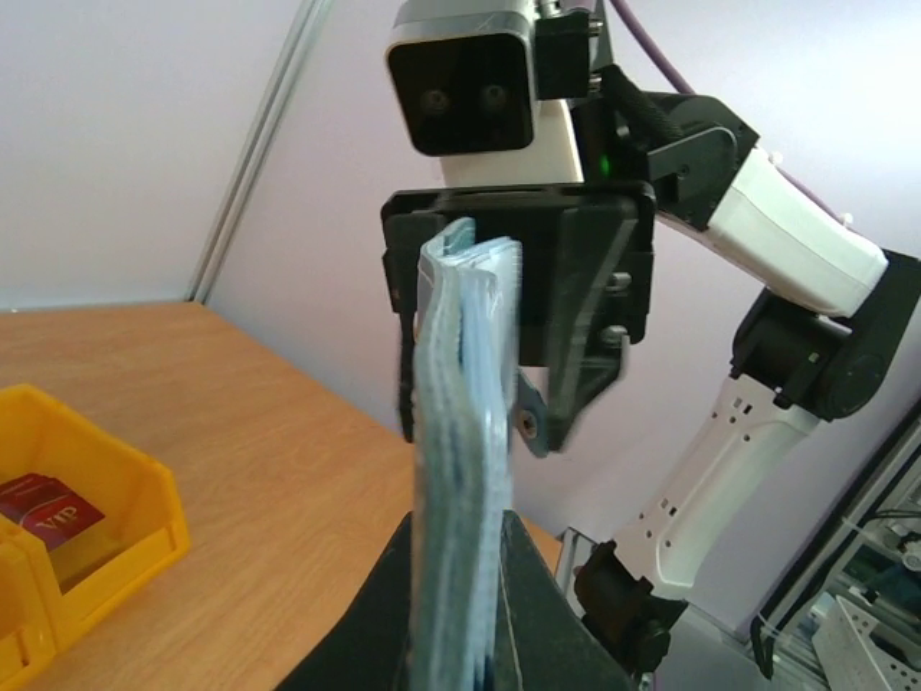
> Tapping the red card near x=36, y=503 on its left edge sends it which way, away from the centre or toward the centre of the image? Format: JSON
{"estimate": "toward the centre"}
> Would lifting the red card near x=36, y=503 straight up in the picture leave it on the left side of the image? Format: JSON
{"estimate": "yes"}
